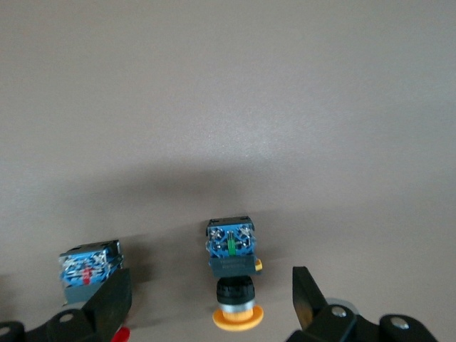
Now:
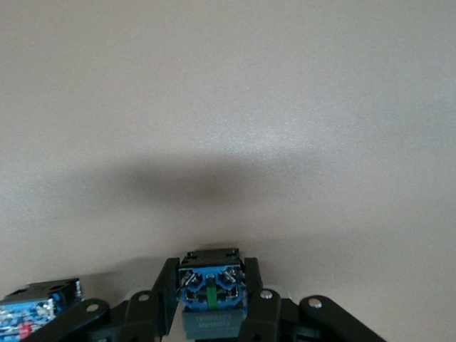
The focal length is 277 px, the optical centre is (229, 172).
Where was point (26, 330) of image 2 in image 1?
[87, 273]
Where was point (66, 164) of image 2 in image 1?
[106, 150]
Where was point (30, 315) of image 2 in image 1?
[89, 262]
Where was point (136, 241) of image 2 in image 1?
[163, 209]
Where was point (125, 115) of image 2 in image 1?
[152, 111]
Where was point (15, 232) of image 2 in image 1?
[67, 205]
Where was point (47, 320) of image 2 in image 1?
[102, 266]
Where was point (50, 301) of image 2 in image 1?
[104, 251]
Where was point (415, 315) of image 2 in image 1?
[376, 258]
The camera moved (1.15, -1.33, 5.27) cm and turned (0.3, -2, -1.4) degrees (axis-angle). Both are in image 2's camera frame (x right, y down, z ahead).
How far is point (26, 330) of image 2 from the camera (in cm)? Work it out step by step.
In image 1: (87, 273)
Lens distortion: small
With the camera's turn undone = (87, 273) rotated by (-0.3, 2, 1.4) degrees = (96, 270)
Parallax in x = 96 - 26 = 70 px
Pixels from centre = 96 - 229 = -133 px
Depth = (focal length * move right - pixels from centre * move ahead) / parallax = (277 * 1.15 - (-133) * 5.27) / 70 = (318.55 - (-700.91)) / 70 = 1019.46 / 70 = 14.6 cm
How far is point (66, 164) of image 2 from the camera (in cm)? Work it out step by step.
In image 1: (106, 150)
Lens distortion: small
With the camera's turn undone = (106, 150) rotated by (-0.3, 2, 1.4) degrees = (118, 149)
Parallax in x = 118 - 66 = 52 px
Pixels from centre = 118 - 229 = -111 px
Depth = (focal length * move right - pixels from centre * move ahead) / parallax = (277 * 1.15 - (-111) * 5.27) / 52 = (318.55 - (-584.97)) / 52 = 903.52 / 52 = 17.4 cm
